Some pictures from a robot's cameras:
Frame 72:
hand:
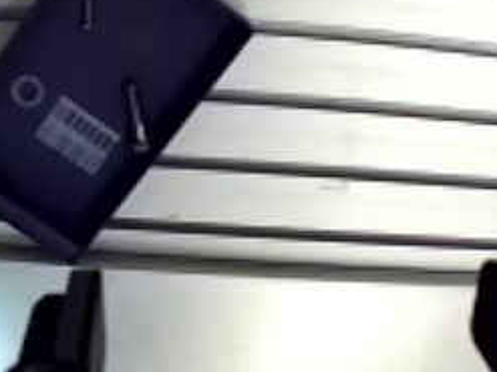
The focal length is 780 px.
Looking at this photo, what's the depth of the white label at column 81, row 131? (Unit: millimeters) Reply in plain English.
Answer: I'd say 526 millimetres.
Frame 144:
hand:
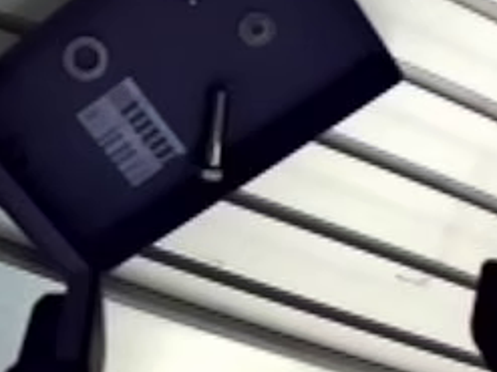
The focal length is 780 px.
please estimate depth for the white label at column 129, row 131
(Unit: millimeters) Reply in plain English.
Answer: Somewhere near 404 millimetres.
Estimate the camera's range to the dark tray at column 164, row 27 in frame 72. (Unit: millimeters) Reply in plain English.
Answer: Maybe 506 millimetres.
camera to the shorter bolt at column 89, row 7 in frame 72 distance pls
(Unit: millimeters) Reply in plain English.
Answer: Its depth is about 494 millimetres.
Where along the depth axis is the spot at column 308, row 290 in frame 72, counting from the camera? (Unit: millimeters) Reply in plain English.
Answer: I'd say 580 millimetres.
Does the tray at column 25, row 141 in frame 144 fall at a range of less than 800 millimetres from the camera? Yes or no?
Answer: yes
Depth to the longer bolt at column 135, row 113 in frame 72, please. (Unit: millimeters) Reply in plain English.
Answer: Its depth is about 516 millimetres.
